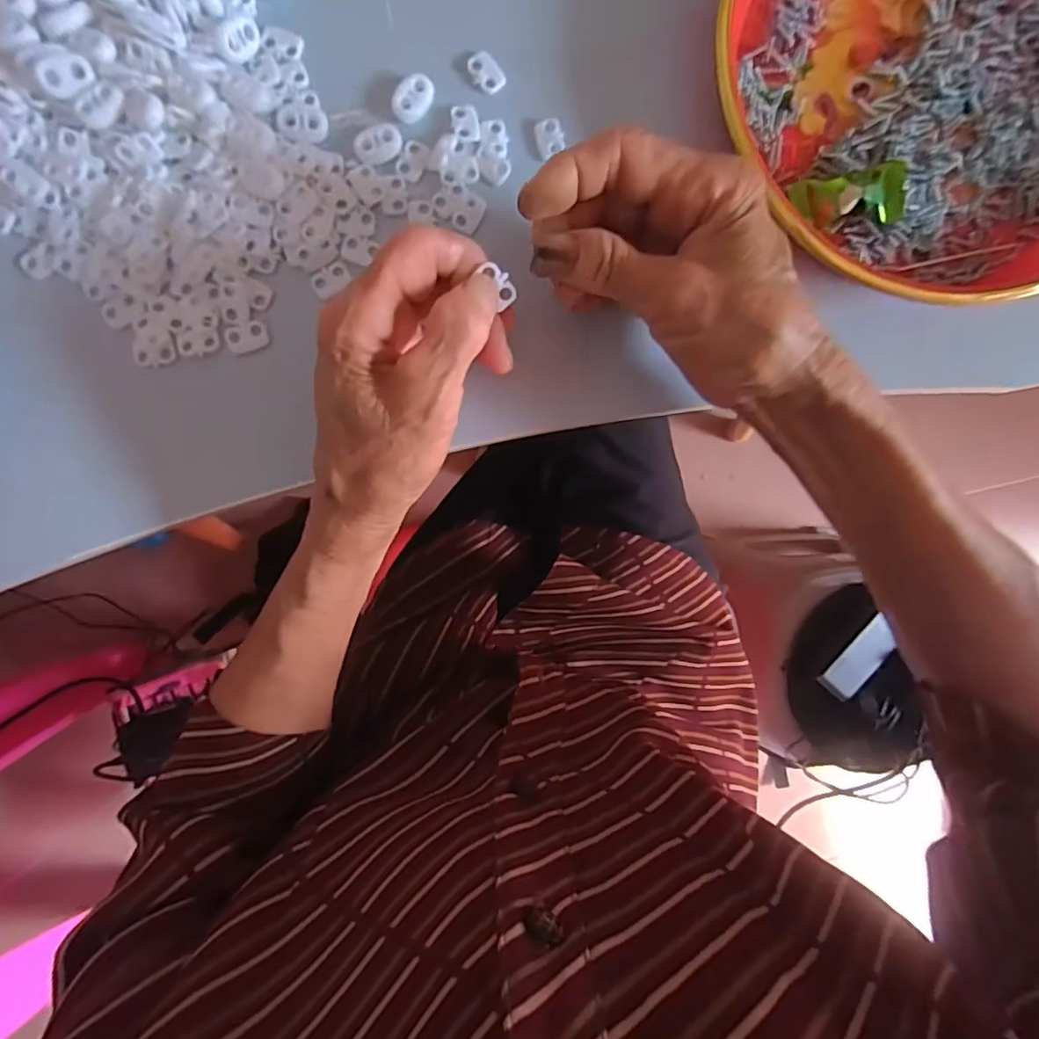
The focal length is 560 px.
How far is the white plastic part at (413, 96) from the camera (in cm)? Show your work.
Edge pixels: (412, 74), (412, 124)
True size ≈ 2.3 cm
Apparent size = 124 - 74 = 50 px
Depth = focal length × true size / apparent size = 560 × 2.3 / 50 = 25.8 cm
